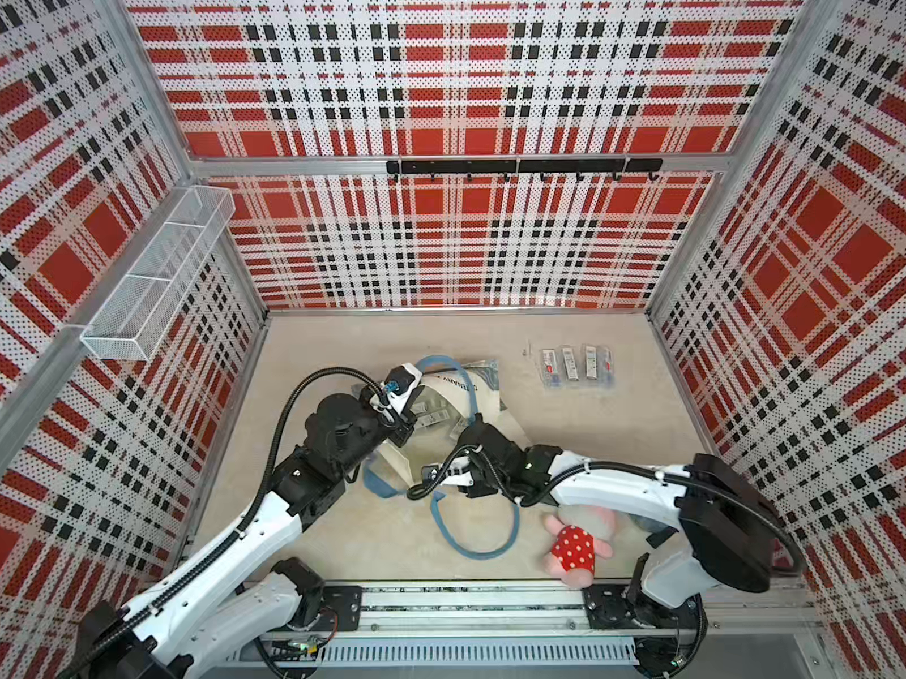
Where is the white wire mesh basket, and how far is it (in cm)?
(131, 325), 69.4 cm
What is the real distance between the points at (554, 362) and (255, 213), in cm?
84.5
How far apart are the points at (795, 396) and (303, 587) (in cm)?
93.7
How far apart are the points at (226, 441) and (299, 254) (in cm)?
51.6
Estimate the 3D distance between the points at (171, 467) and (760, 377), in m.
1.25
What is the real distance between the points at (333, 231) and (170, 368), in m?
0.49
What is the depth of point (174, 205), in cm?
84.5
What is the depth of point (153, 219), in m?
0.81
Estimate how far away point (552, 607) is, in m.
0.77
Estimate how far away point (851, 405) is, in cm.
67.7
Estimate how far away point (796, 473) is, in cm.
78.2
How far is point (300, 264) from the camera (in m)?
1.16
